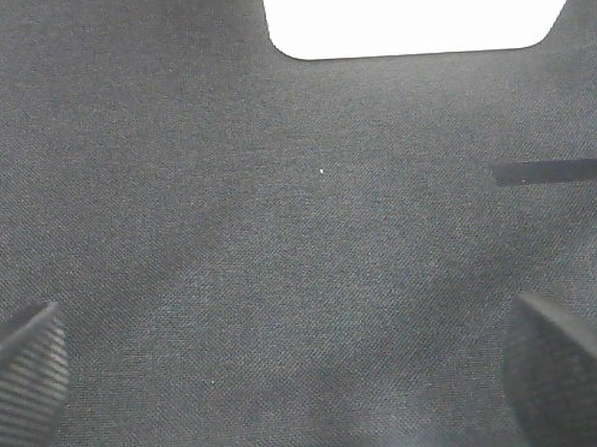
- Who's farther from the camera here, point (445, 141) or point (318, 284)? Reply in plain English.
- Looking at point (445, 141) and point (318, 284), the one further back is point (445, 141).
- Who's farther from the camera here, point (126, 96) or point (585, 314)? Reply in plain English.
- Looking at point (126, 96) and point (585, 314), the one further back is point (126, 96).
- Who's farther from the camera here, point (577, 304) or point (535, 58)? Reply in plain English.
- Looking at point (577, 304) and point (535, 58), the one further back is point (535, 58).
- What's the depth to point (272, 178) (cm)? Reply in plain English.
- The z-distance from the camera to point (272, 178) is 40.3 cm.
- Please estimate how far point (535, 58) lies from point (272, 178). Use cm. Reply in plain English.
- The 3D distance between point (535, 58) and point (272, 178) comes to 23.0 cm.
